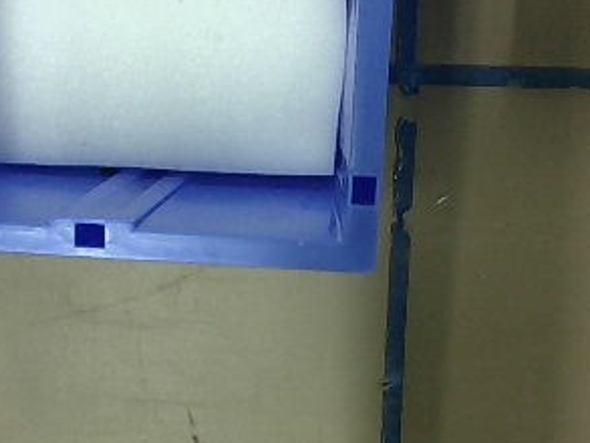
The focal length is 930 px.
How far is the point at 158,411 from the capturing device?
491mm

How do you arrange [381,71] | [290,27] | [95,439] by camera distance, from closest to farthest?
[381,71], [290,27], [95,439]

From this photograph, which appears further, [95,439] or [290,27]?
[95,439]

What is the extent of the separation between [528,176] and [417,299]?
0.083m

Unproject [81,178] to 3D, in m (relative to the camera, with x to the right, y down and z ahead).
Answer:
(-0.099, -0.020, 0.437)

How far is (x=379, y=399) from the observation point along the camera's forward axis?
1.588ft

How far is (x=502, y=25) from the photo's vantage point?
1.466 ft

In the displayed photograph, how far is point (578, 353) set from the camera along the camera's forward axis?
47.5cm

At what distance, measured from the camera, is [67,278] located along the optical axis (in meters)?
0.480

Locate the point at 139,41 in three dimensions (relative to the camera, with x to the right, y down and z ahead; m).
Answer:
(-0.070, -0.081, 0.428)

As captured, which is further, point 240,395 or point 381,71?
point 240,395

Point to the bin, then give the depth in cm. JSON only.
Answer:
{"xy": [81, 206], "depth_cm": 36.5}

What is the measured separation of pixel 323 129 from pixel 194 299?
0.115 meters

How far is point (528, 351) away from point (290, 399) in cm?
12.6

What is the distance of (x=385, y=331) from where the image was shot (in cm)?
47.7

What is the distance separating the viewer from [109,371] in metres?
0.488

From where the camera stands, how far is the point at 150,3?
42.5 centimetres

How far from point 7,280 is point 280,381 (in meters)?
0.150
